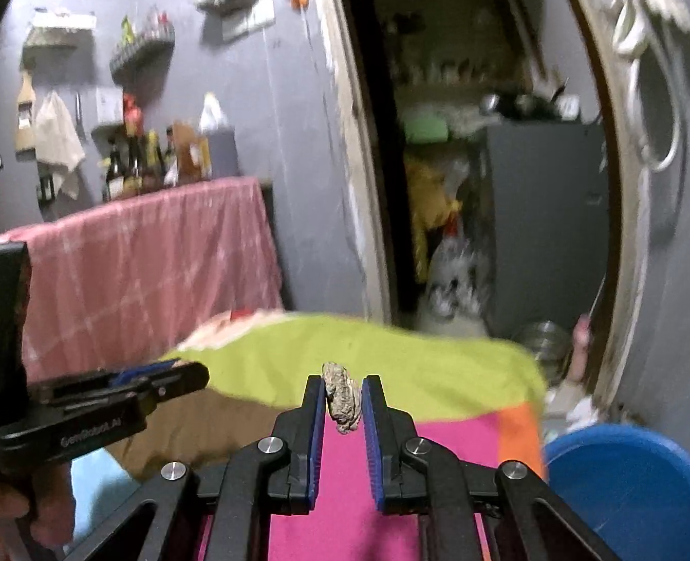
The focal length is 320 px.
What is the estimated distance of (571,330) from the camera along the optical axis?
0.96 meters

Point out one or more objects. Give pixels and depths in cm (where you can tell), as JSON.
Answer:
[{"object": "blue tub", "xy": [634, 505]}, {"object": "grey wad", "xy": [341, 402], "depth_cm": 11.7}]

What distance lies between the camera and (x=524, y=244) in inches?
37.65

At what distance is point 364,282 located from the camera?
808mm

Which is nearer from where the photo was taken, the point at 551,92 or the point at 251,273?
the point at 251,273

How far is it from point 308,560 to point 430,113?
2020mm

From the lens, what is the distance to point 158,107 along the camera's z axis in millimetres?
809

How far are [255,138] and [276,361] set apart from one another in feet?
2.11

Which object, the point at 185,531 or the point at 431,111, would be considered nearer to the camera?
the point at 185,531

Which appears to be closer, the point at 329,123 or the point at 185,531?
the point at 185,531

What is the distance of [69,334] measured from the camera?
29.2 cm

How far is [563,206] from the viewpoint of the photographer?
0.87m

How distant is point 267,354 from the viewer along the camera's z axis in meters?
0.37

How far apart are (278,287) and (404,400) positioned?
1.884 feet

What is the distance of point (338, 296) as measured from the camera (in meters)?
0.84

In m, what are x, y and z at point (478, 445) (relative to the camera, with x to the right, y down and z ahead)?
(0.092, 0.110, 0.180)

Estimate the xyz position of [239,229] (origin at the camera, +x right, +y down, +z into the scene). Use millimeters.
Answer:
(-225, -111, 648)

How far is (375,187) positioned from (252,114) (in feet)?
1.26
